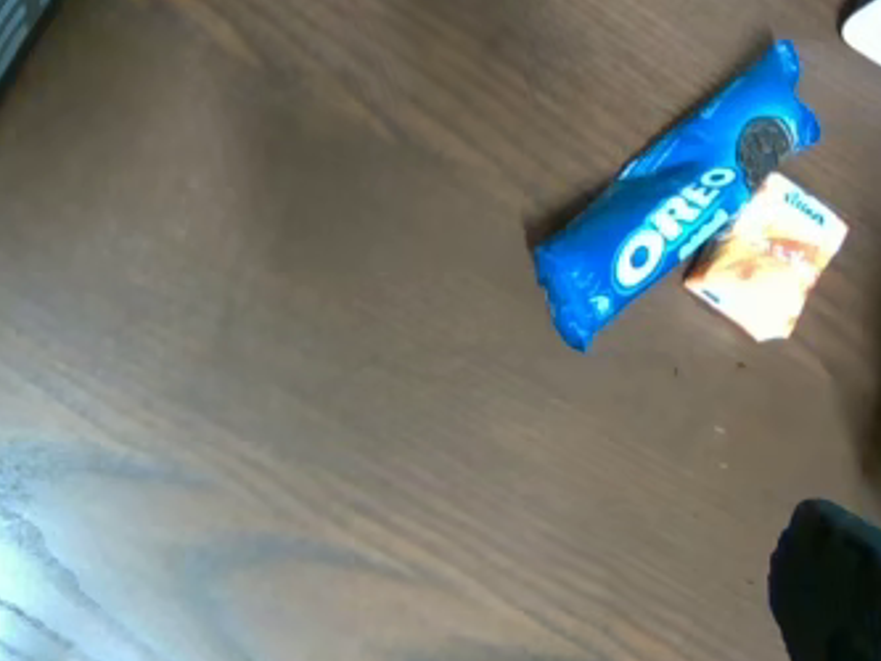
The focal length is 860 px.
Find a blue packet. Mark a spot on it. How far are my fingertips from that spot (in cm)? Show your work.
Where the fingertips would meet: at (351, 546), depth: about 9.5 cm
Blue packet: at (686, 183), depth: about 41.4 cm
Ahead = object depth - fingertip depth = 41.4 - 9.5 = 31.9 cm
Right of the fingertips: about 15.8 cm
Down from the fingertips: about -6.2 cm
Total distance = sqrt(ahead^2 + right^2 + down^2) = sqrt(31.9^2 + 15.8^2 + (-6.2)^2) = 36.1 cm
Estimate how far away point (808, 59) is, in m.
0.484
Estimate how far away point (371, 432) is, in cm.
39.9
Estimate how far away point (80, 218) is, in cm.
38.0
